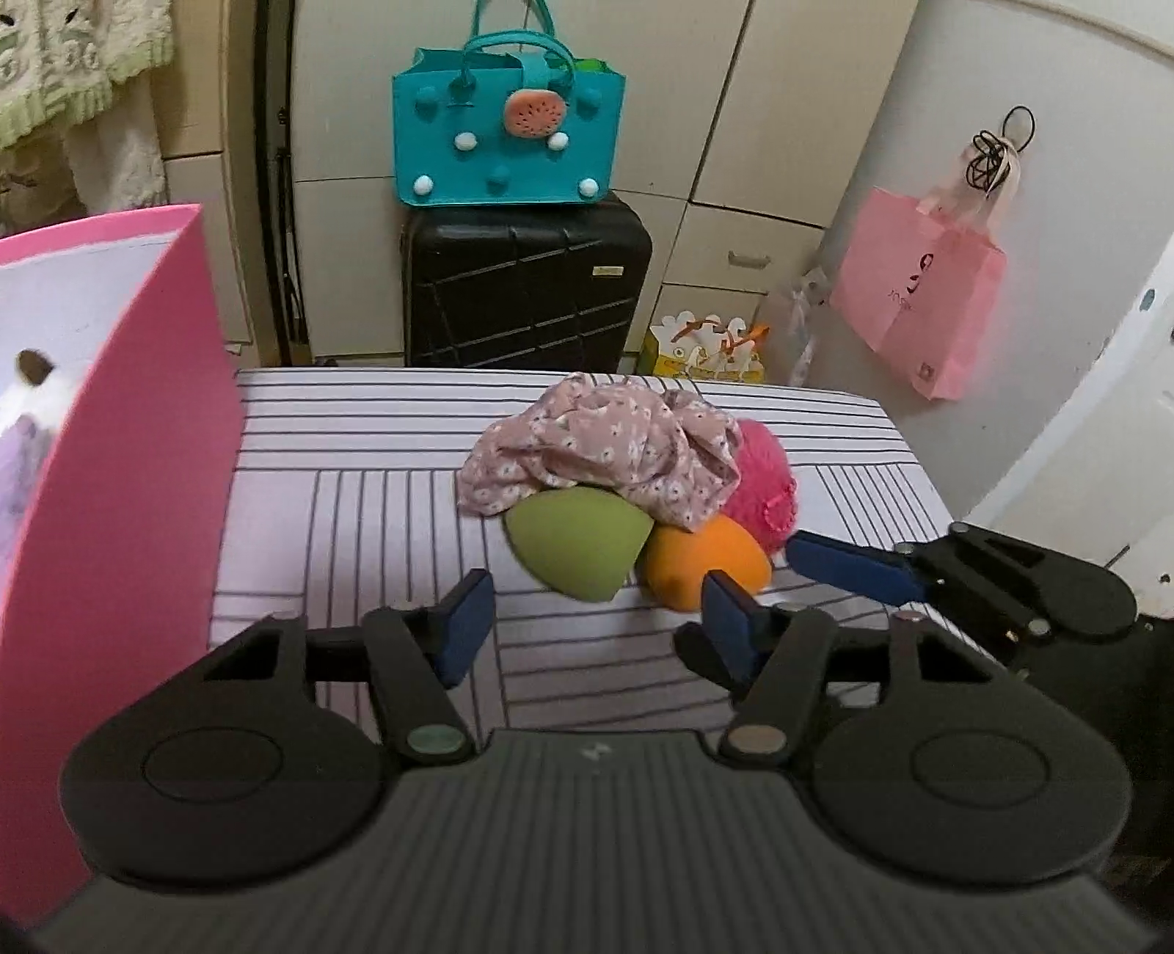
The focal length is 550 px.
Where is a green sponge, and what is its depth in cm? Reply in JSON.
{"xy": [578, 544], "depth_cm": 18.6}
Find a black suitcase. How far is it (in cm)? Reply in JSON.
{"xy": [523, 285], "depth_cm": 71.9}
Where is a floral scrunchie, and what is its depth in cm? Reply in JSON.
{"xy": [600, 448], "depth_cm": 17.1}
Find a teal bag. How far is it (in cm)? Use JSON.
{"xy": [507, 132], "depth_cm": 59.9}
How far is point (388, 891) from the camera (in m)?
0.034
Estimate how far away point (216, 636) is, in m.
0.153
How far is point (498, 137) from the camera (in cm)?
60.1
